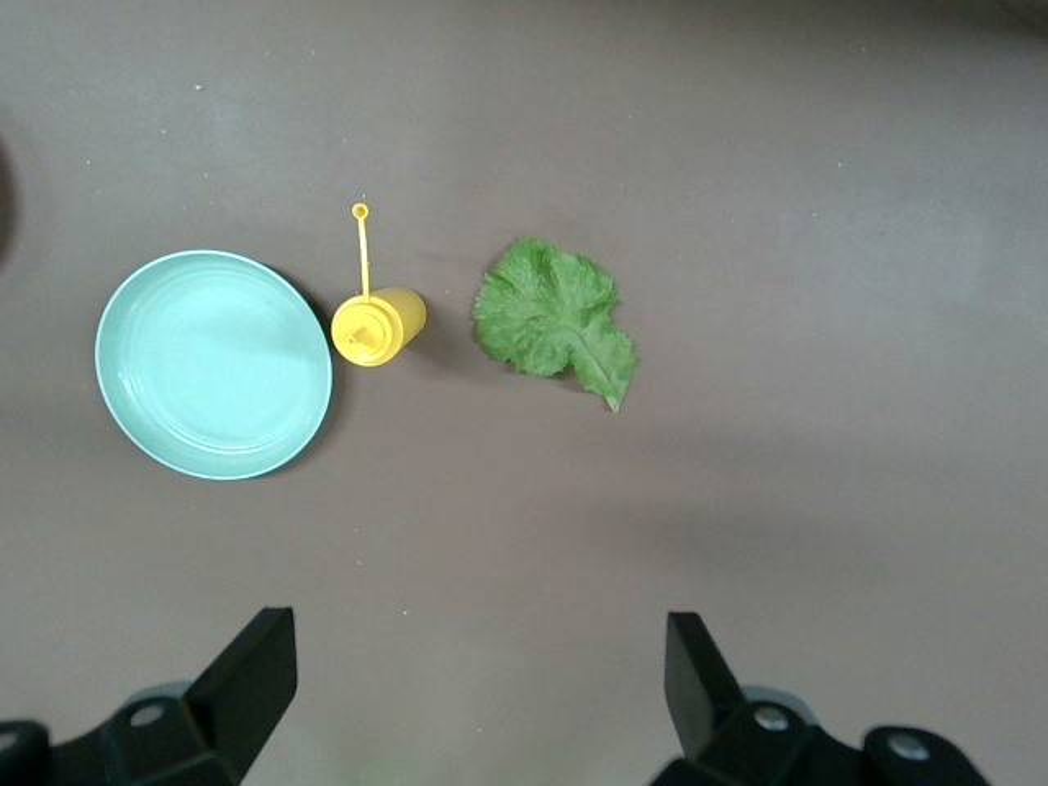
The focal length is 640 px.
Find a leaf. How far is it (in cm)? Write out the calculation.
Position in the image: (544, 303)
Edge pixels: (484, 286), (632, 347)
Size in pixels = √((632 − 484)² + (347 − 286)²) = 160 px
Actual size ≈ 13.8 cm
Distance from the camera = focal length × actual size / size in pixels = 640 × 13.8 / 160 = 55.2 cm
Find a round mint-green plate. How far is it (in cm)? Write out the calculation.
Position in the image: (213, 356)
Edge pixels: (95, 365), (331, 365)
Size in pixels = 331 − 95 = 236 px
Actual size ≈ 20.0 cm
Distance from the camera = focal length × actual size / size in pixels = 640 × 20.0 / 236 = 54.2 cm
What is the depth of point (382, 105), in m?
0.521
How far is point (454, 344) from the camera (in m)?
0.562
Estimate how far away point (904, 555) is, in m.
0.606
